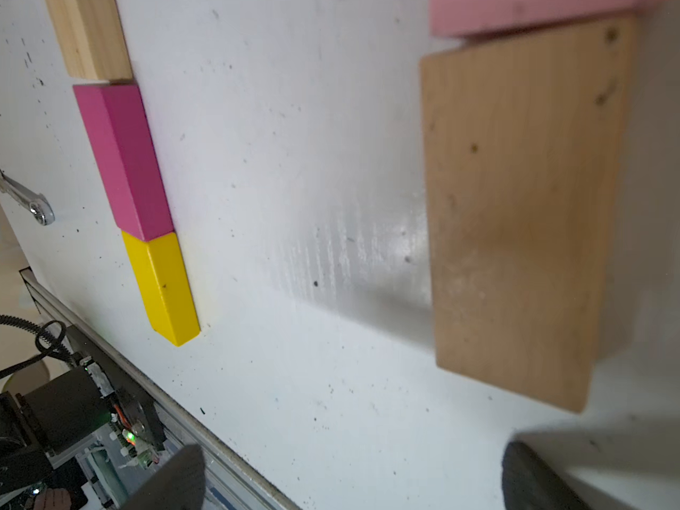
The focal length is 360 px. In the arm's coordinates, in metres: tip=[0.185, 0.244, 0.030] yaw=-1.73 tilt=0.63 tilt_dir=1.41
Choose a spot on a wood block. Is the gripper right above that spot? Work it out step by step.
Wood block: pixel (516, 209)
Going straight down, the gripper lands at: (395, 409)
Error right in the picture ≈ 0.025 m
Error up in the picture ≈ 0.069 m
Picture right, in the arm's axes = (cos(yaw), sin(yaw)) = (cos(-1.73), sin(-1.73)) = (-0.159, -0.987)
Picture up, in the arm's axes = (-sin(yaw), cos(yaw)) = (0.987, -0.159)
Move = error right · picture right + error up · picture up = 0.025 · (-0.159, -0.987) + 0.069 · (0.987, -0.159) = (0.064, -0.036) m
Target = tip + move = (0.185, 0.244) + (0.064, -0.036) = (0.249, 0.208) m
Distance to move = √(0.064² + (-0.036)²) = 0.073 m
Lined up (within 0.02 m)? 0.073 ≥ 0.02, so no
